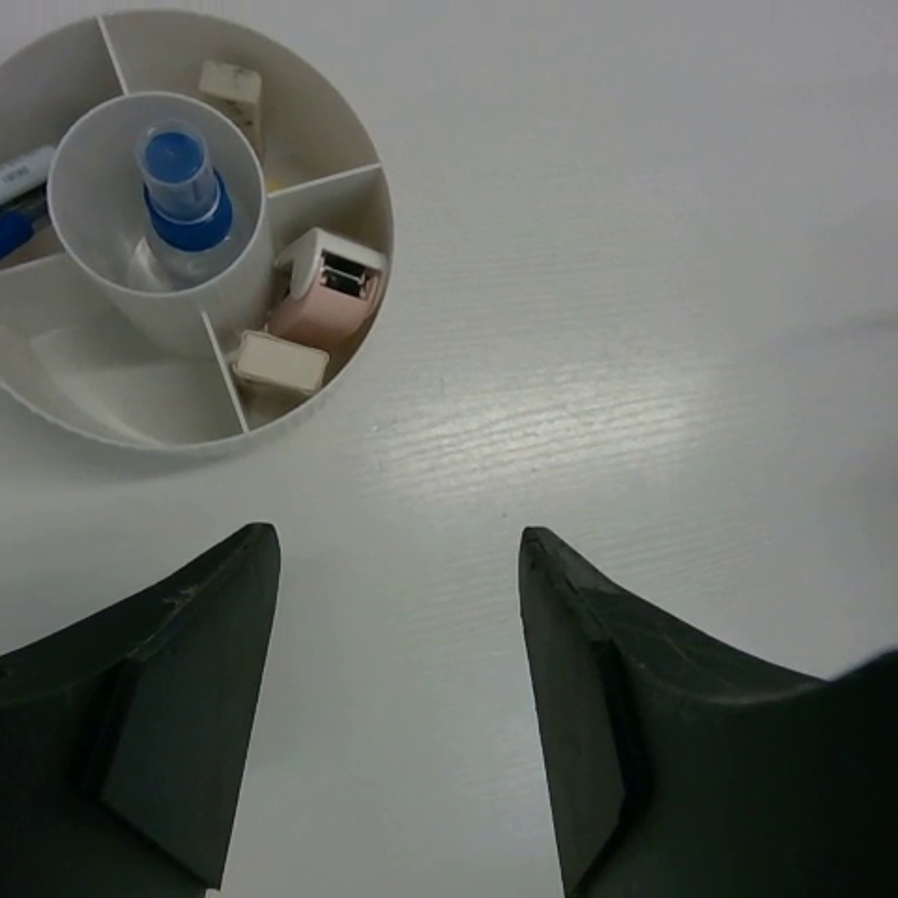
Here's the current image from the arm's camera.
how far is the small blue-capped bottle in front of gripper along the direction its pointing Around 0.098 metres
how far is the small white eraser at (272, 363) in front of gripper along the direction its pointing Around 0.102 metres
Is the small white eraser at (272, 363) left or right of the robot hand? Left
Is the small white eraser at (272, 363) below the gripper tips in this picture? No
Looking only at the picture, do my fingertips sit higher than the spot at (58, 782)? Yes
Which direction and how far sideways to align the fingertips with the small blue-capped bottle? Left 0.058 metres
